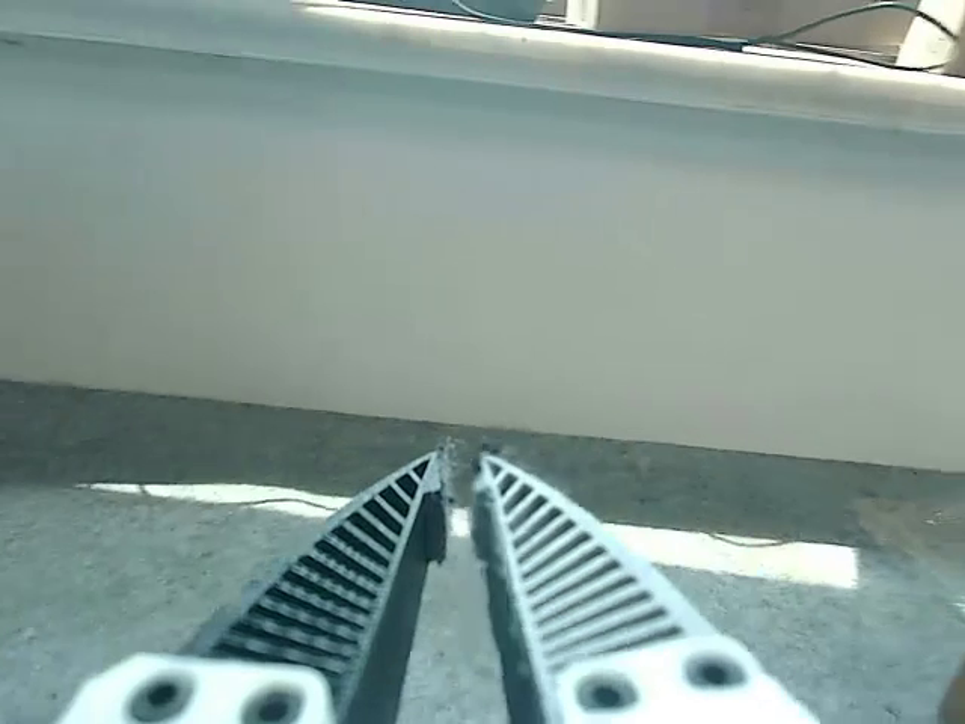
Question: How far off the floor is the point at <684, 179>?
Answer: 19.5 cm

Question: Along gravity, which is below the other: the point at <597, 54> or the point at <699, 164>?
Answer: The point at <699, 164>

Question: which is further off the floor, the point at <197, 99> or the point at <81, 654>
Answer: The point at <197, 99>

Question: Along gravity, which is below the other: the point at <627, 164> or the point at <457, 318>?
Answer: The point at <457, 318>

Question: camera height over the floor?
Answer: 27.4 cm

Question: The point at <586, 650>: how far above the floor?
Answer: 20.4 cm

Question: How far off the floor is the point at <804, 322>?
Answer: 10.7 cm

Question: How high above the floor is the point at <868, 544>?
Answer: 0.0 cm

